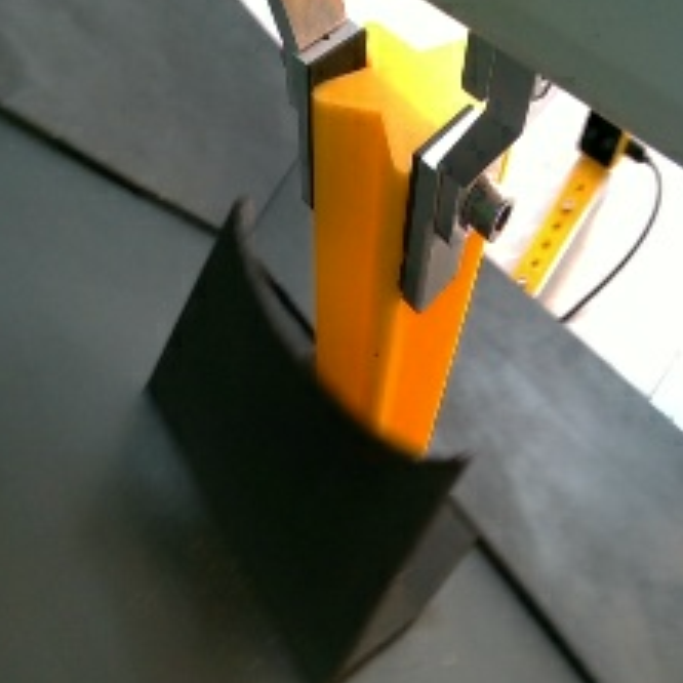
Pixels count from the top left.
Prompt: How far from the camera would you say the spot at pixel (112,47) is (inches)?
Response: 15 in.

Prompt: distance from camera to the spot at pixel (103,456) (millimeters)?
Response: 162 mm.

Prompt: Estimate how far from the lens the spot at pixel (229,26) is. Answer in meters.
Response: 0.49 m.

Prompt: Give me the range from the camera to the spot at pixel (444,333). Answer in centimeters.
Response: 16 cm.

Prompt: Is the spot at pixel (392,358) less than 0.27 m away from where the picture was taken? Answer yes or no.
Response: Yes.

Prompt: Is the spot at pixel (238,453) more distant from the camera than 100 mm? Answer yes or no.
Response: Yes.

